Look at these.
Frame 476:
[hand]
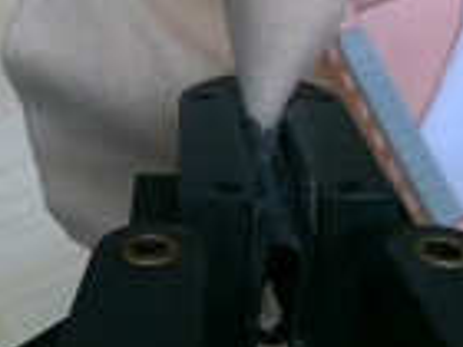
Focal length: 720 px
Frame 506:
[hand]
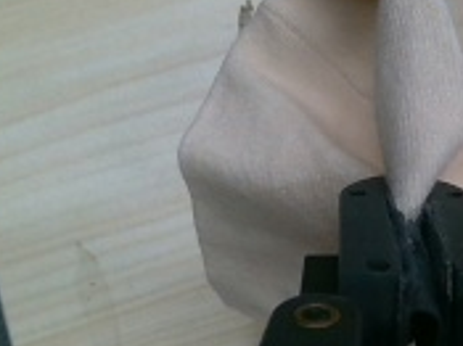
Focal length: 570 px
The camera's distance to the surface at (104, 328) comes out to 0.206 meters.
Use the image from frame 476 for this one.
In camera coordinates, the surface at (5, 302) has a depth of 0.322 meters.
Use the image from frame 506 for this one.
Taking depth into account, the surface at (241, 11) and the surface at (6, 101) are 0.092 meters apart.
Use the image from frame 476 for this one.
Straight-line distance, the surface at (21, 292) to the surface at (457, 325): 0.286 meters.
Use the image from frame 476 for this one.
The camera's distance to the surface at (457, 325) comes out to 0.064 meters.
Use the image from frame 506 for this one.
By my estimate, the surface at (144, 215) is 0.213 meters from the camera.
